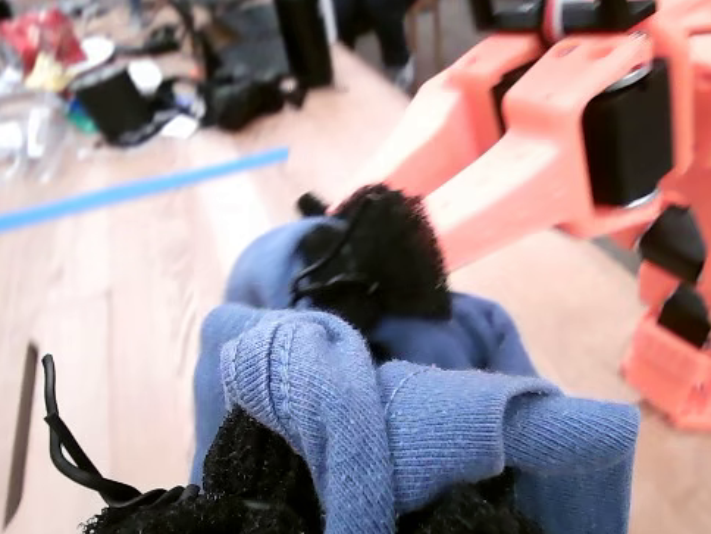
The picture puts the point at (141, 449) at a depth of 0.460 metres.
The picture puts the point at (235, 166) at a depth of 0.798 metres.
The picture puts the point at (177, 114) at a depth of 0.930 metres.
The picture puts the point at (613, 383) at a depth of 0.444 metres.
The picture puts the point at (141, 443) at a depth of 0.464 metres.
